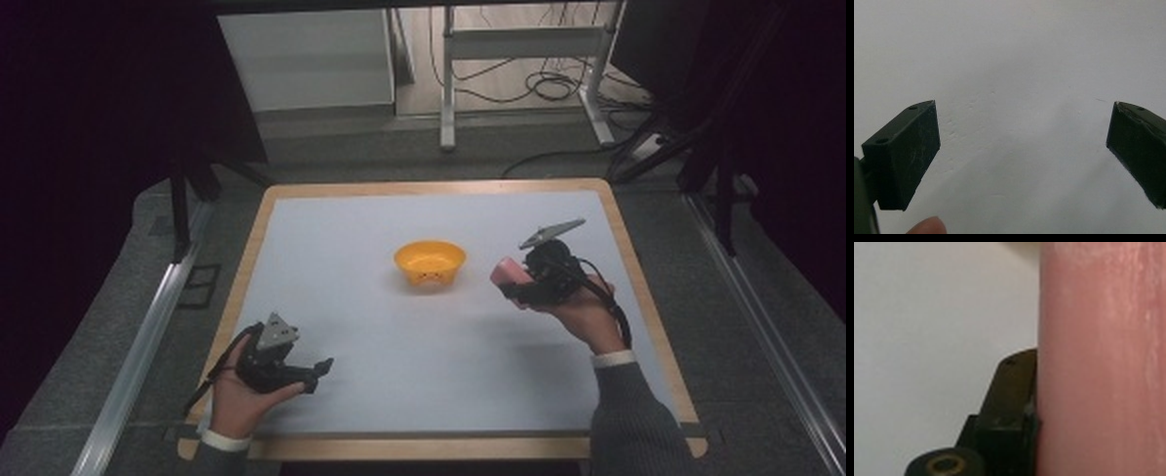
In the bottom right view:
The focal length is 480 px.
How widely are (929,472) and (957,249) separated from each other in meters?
0.194

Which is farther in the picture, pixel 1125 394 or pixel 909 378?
pixel 909 378

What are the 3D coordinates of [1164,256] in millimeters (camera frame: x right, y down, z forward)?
(24, -16, 71)

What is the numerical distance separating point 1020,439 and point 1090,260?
0.030 meters

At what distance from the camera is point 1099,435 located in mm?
71

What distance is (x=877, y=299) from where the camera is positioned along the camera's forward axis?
24.8cm

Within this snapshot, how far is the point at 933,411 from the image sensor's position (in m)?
0.219

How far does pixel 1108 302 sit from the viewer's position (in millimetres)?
72

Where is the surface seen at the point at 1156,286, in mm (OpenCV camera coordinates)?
(23, -11, 71)

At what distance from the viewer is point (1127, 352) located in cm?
7.1

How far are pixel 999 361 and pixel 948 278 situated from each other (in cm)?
5.4

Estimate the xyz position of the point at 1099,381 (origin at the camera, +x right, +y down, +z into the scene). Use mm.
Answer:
(14, 3, 72)

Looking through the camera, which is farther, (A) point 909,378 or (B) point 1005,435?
(A) point 909,378

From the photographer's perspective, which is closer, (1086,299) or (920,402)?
(1086,299)

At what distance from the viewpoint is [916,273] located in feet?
0.819

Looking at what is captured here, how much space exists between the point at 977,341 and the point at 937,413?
38 millimetres

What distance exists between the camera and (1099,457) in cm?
7.1

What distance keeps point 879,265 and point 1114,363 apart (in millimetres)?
208

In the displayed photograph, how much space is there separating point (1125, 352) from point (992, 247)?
0.187 meters

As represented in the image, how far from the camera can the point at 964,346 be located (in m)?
0.229

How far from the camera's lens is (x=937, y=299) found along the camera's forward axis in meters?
0.241
